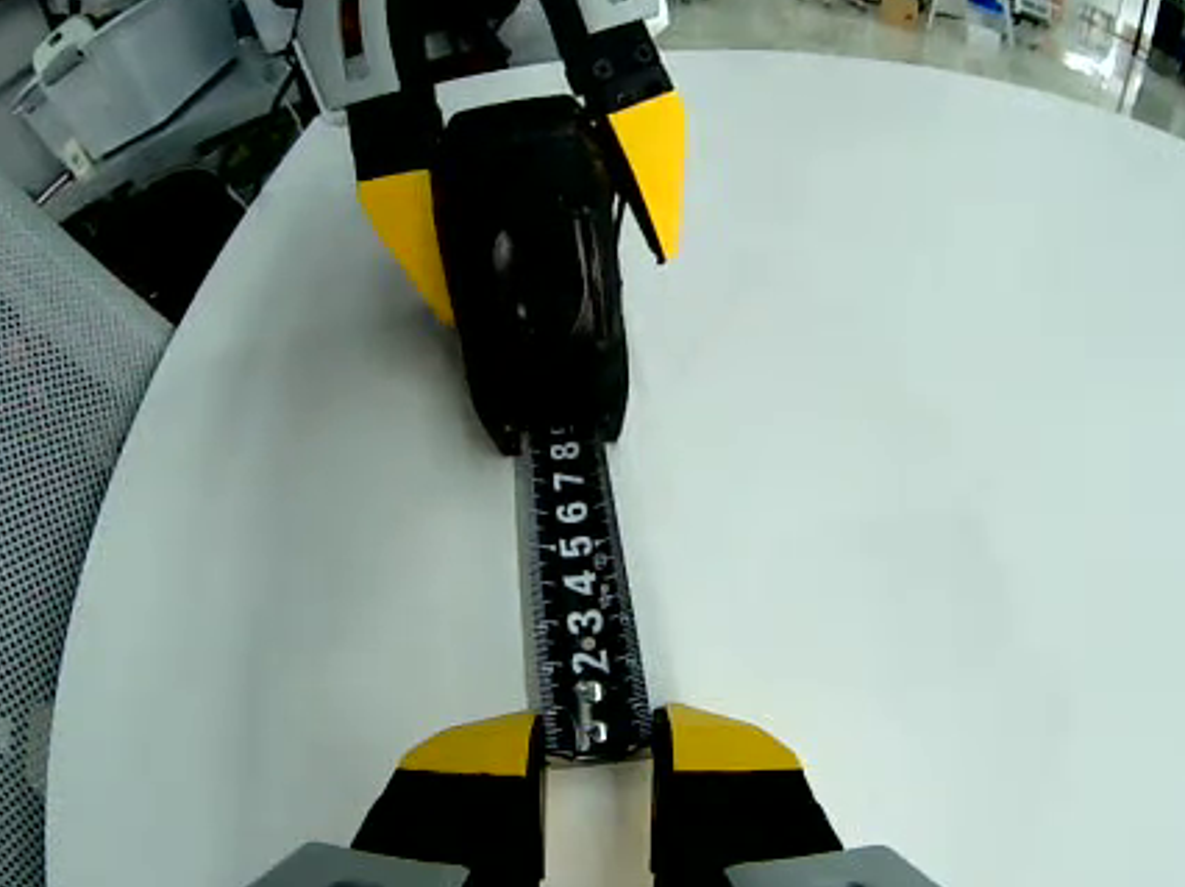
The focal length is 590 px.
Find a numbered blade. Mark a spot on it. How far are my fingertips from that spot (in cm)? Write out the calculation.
Where the fingertips would meet: pixel (620, 691), depth: about 12.5 cm
Numbered blade: pixel (591, 699), depth: about 11.7 cm
Ahead = object depth - fingertip depth = 11.7 - 12.5 = -0.8 cm
Right of the fingertips: about -0.6 cm
Down from the fingertips: about -0.2 cm
Total distance = sqrt(ahead^2 + right^2 + down^2) = sqrt((-0.8)^2 + (-0.6)^2 + (-0.2)^2) = 1.0 cm
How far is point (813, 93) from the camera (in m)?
0.33
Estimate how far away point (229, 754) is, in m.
0.12
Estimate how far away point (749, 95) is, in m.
0.33
